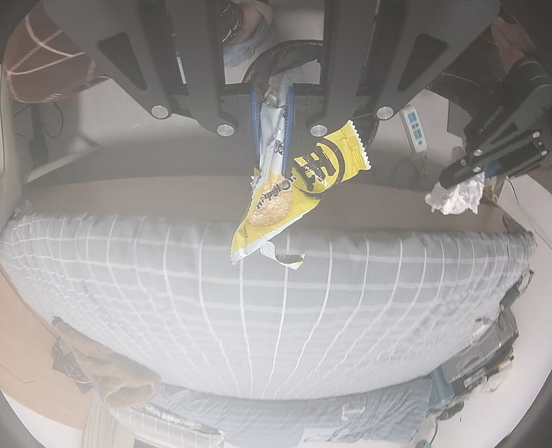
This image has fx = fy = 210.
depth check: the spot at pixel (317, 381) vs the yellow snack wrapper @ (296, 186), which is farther the spot at pixel (317, 381)
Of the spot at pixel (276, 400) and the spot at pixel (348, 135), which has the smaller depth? the spot at pixel (348, 135)
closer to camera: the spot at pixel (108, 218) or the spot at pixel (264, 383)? the spot at pixel (108, 218)
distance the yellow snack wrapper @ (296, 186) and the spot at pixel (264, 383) about 25.1 inches
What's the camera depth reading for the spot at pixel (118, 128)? about 22.6 inches
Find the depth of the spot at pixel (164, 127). about 23.2 inches
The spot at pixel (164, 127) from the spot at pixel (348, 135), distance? about 26.7 inches
